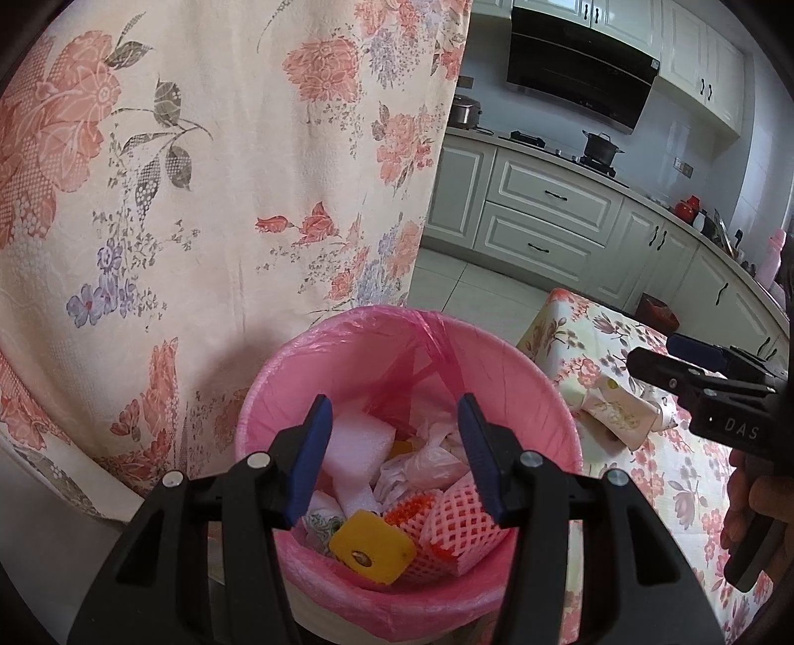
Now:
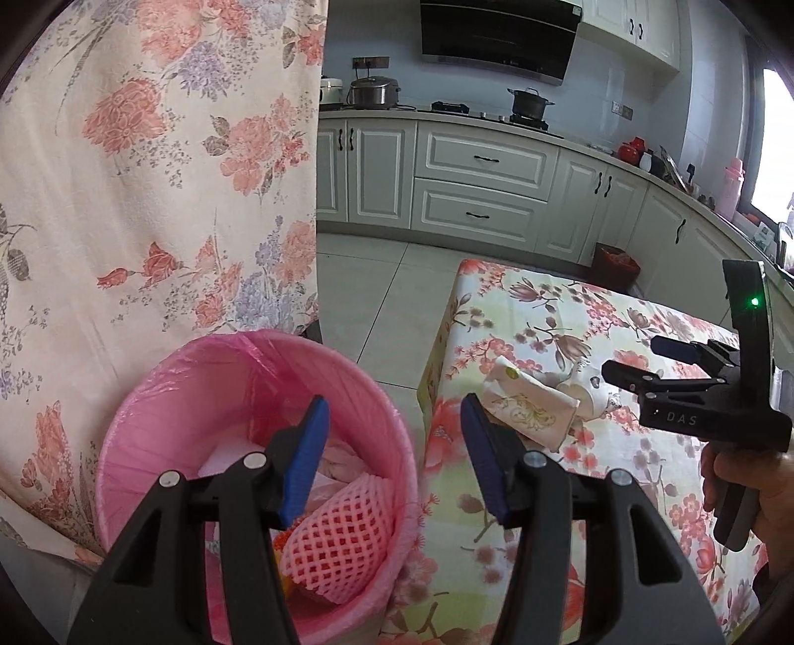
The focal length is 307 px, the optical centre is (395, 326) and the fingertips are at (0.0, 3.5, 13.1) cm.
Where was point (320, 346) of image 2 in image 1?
[490, 334]
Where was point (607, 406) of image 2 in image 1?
[670, 422]
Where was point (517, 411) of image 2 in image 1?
[612, 414]
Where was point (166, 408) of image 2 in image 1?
[312, 369]
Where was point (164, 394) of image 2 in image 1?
[317, 354]
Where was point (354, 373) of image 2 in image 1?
[522, 362]
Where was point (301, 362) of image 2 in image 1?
[464, 347]
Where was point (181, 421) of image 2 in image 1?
[317, 386]
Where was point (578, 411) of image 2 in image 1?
[656, 420]
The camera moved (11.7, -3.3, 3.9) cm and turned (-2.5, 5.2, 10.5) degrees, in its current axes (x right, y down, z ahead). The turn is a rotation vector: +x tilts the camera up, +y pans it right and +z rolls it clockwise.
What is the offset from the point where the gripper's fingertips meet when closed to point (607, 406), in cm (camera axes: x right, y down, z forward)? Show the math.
In image 1: (670, 422)
Lens distortion: large, but it mostly cancels out here
Corrected for the turn = (670, 422) rotated by (2.5, -5.2, -10.5) degrees = (632, 356)
Shift in y = 356 − 406 = -50 px
Pixels from centre = 356 − 326 = 30 px
Depth = (focal length × move down − pixels from centre × move ahead) ÷ shift = (307 × (-3.3) − 30 × 3.9) ÷ (-50) = (-1013.1 − 117) ÷ (-50) = -1130.1 ÷ (-50) = 22.6 cm
Right of the camera ≈ 19.6 cm
Down from the camera ≈ 7.4 cm
Offset = (right, down, depth) − fingertips = (19.6, 7.4, 22.6) − (0.0, 3.5, 13.1) = (19.6, 3.9, 9.5) cm
Would the fingertips close on that exact spot? no
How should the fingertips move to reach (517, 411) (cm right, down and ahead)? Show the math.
In image 1: (612, 414)
Lens distortion: too large to triangulate
Depth ≈ 24.4 cm
Right of the camera ≈ 10.6 cm
Down from the camera ≈ 7.3 cm
Offset = (right, down, depth) − fingertips = (10.6, 7.3, 24.4) − (0.0, 3.5, 13.1) = (10.6, 3.8, 11.3) cm
Would the fingertips close on that exact spot? no
